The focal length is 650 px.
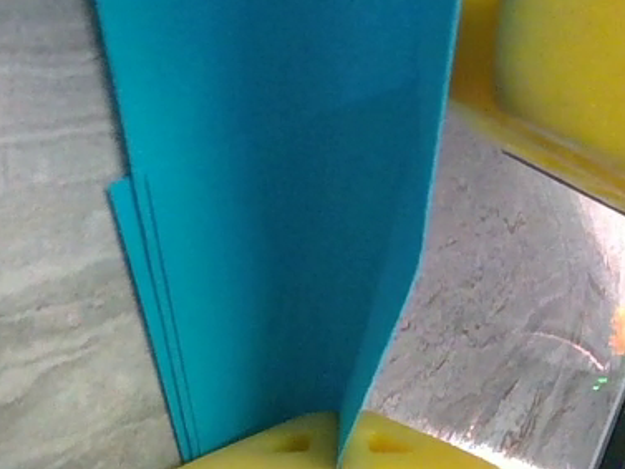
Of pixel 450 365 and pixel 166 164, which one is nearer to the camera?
pixel 166 164

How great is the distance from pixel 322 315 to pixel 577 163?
0.114 feet

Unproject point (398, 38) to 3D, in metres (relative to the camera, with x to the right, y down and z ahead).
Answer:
(0.009, -0.020, 0.066)

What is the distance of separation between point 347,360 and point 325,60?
38 millimetres

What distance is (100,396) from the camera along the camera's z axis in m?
0.071

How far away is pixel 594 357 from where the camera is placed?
0.876ft

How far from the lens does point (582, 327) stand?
0.246 meters

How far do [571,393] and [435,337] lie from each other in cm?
13.0

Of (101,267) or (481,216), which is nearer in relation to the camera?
(101,267)

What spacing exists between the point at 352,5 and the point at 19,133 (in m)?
0.035

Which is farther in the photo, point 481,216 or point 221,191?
point 481,216

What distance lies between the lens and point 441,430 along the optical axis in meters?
0.147

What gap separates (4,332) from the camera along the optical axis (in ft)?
0.201

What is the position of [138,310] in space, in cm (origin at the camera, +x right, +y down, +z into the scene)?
(-2.0, 0.9, 7.4)

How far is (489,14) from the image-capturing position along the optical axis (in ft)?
0.212

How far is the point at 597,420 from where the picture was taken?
0.287m

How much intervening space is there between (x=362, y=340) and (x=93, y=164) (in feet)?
0.126

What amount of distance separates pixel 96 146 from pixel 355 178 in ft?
0.091

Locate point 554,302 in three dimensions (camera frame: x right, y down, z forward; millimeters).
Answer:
(78, 22, 210)

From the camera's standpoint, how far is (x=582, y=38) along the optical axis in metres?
0.054

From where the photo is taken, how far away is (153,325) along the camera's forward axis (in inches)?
2.94
